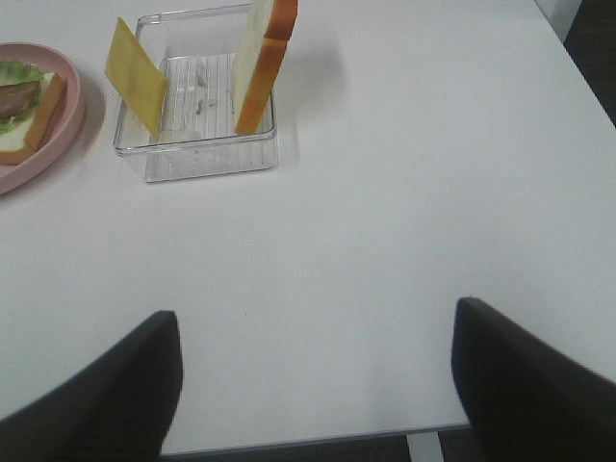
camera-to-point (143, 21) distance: 0.493 m
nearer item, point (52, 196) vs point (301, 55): point (52, 196)
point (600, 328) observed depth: 0.331 m
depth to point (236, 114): 0.440 m
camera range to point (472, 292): 0.352 m
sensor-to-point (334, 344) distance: 0.337 m
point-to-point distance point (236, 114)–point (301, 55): 0.125 m
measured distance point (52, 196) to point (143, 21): 0.200 m
